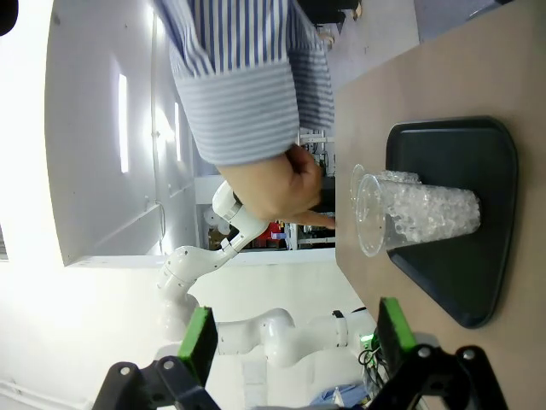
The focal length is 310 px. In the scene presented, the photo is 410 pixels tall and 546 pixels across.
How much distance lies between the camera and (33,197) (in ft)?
4.696

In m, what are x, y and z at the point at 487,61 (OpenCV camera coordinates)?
(0.261, -0.183, 0.270)

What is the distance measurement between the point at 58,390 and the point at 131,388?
1.980 metres

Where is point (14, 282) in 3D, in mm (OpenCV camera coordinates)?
(-1446, 385, 1330)

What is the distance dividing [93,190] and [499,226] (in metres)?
2.454

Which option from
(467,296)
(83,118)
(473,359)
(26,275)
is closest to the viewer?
(473,359)

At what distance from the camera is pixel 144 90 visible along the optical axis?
10.189 ft

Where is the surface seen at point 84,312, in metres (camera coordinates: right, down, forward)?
(-0.939, 0.498, 1.351)

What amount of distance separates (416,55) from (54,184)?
2.019 m

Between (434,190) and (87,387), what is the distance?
72.77 inches

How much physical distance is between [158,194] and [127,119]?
41.77 inches

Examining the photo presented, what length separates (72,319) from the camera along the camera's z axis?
1.346 metres

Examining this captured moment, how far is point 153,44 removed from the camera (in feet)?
10.538

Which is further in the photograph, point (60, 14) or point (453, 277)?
point (60, 14)

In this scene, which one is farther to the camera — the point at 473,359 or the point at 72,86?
the point at 72,86

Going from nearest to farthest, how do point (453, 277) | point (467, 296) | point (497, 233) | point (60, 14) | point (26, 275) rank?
point (497, 233) → point (467, 296) → point (453, 277) → point (26, 275) → point (60, 14)

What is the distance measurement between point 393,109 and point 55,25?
7.189 feet

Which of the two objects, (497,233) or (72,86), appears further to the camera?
(72,86)

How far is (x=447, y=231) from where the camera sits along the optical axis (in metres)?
0.310

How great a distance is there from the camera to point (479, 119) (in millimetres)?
297

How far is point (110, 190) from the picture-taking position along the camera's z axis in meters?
2.416

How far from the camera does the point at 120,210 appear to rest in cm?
259.4

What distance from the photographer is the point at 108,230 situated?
234.4 centimetres
